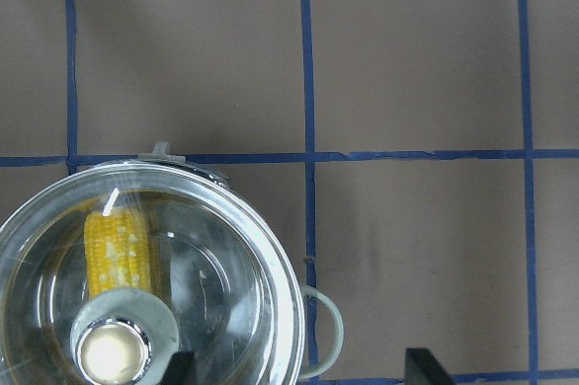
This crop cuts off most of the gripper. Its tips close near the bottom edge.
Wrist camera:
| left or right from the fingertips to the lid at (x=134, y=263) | left |
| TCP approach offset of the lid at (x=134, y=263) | 21.9 centimetres |
